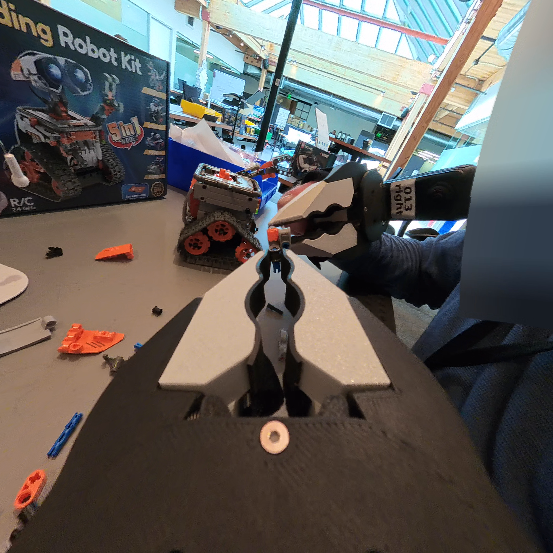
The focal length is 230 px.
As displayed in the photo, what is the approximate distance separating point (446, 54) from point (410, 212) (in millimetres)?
5835

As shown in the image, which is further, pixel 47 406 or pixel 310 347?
pixel 47 406

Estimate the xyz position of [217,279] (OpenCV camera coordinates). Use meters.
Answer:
(-0.085, 0.004, 0.333)

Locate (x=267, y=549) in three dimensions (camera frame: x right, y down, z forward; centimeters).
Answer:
(-0.1, 4.3, 3.6)

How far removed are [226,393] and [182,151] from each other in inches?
22.55

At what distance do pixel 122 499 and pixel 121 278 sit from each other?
0.939ft

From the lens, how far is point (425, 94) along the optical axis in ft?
14.558

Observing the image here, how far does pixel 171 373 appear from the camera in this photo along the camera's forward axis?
0.066 m

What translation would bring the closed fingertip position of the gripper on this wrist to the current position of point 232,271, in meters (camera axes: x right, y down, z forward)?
(-0.069, 0.008, 0.209)

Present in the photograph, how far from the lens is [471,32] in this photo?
8.837 ft

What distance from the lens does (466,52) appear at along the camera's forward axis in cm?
279.6

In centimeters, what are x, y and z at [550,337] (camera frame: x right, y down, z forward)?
(22.4, 5.0, 19.0)

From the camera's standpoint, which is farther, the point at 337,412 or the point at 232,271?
the point at 232,271

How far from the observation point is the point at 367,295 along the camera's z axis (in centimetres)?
39.1

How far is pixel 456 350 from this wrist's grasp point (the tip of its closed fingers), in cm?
23.2

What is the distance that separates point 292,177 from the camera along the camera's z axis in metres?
1.773

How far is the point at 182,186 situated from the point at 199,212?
274 millimetres

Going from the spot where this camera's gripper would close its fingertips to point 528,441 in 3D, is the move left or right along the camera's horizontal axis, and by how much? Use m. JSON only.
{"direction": "right", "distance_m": 0.175}

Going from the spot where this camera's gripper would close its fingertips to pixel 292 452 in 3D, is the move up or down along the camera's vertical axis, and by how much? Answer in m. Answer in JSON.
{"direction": "down", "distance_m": 0.051}

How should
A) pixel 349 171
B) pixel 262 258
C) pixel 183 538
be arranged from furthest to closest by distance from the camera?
pixel 349 171 > pixel 262 258 > pixel 183 538

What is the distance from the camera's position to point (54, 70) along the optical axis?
0.275 meters

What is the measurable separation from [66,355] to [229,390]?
20.2 centimetres

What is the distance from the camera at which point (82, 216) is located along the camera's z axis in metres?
0.353

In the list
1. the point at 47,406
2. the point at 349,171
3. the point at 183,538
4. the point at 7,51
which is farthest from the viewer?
the point at 7,51

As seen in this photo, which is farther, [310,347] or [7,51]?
[7,51]

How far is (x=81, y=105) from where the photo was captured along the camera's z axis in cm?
30.9

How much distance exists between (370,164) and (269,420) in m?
3.552
